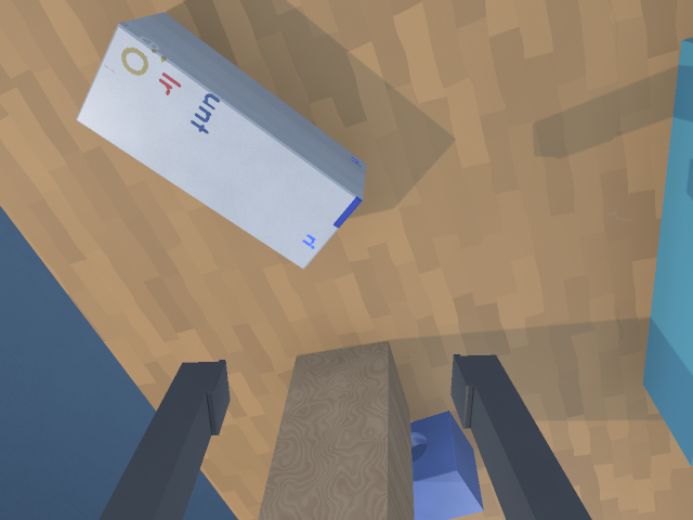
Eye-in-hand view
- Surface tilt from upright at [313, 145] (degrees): 0 degrees
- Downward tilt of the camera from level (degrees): 59 degrees
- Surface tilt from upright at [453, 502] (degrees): 90 degrees
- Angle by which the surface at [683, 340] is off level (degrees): 90 degrees
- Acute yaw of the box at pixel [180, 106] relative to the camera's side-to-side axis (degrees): 37 degrees
